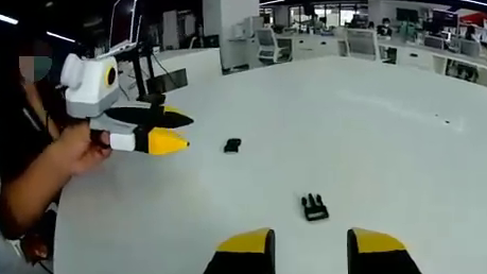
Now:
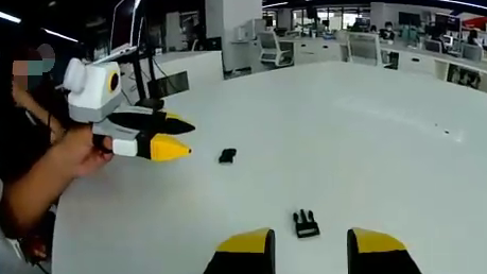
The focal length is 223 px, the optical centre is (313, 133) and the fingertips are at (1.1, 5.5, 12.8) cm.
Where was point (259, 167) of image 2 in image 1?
[260, 159]
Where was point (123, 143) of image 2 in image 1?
[121, 138]
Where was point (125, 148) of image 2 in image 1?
[123, 142]
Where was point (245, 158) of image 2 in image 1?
[247, 151]
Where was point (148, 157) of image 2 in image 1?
[145, 151]
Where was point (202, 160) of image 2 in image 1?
[201, 153]
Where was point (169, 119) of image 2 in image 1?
[167, 113]
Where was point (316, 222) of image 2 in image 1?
[324, 205]
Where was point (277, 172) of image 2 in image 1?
[281, 161]
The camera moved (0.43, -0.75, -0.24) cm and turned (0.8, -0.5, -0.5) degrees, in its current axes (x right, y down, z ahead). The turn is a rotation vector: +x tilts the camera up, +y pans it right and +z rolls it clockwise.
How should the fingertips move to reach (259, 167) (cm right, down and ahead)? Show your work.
Same point in image 1: (260, 159)
Lens distortion: small
Corrected for the turn = (260, 159) rotated by (-0.8, 0.5, 0.5) degrees = (262, 162)
Parallax in y = 162 - 167 = -5 px, too small to triangulate
Depth ~ 27.3 cm
Right of the camera ~ -6.8 cm
Down from the camera ~ 4.2 cm
From the fingertips = (right, down, depth) - fingertips = (-6.8, 4.2, 27.3) - (1.1, 5.5, 12.8) = (-7.9, -1.3, 14.5) cm
Would the fingertips close on that exact spot? no
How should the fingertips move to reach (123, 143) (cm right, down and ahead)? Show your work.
Same point in image 1: (121, 138)
Lens distortion: too large to triangulate
Depth ~ 18.7 cm
Right of the camera ~ -21.8 cm
Down from the camera ~ 1.2 cm
From the fingertips = (right, down, depth) - fingertips = (-21.8, 1.2, 18.7) - (1.1, 5.5, 12.8) = (-22.9, -4.3, 5.9) cm
Would the fingertips close on that exact spot? no
